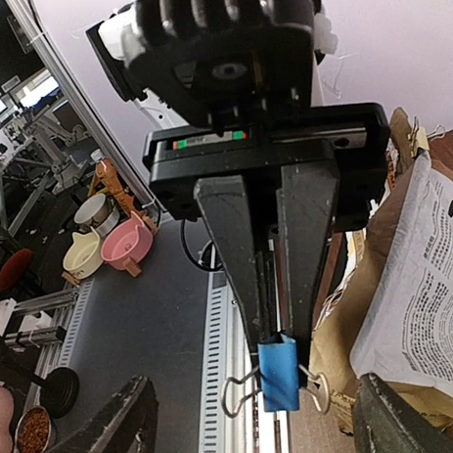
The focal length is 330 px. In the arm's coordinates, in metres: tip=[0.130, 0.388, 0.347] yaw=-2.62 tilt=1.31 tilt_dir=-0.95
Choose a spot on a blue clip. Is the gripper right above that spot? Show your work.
Blue clip: pixel (277, 352)
Where the gripper would land: (261, 399)
Gap right in the image ~ 0.010 m
Gap up in the image ~ 0.012 m
Image right, in the arm's axes = (cos(yaw), sin(yaw)) = (cos(-2.62), sin(-2.62)) = (-0.867, -0.498)
Image up, in the arm's axes = (-sin(yaw), cos(yaw)) = (0.498, -0.867)
Move = gap right * image right + gap up * image up = 0.010 * (-0.867, -0.498) + 0.012 * (0.498, -0.867) = (-0.003, -0.015) m
New position = tip + move = (0.130, 0.388) + (-0.003, -0.015) = (0.127, 0.373) m
Length of the move = sqrt((-0.003)**2 + (-0.015)**2) = 0.015 m
Lined up (within 0.02 m)? 0.015 < 0.02, so yes
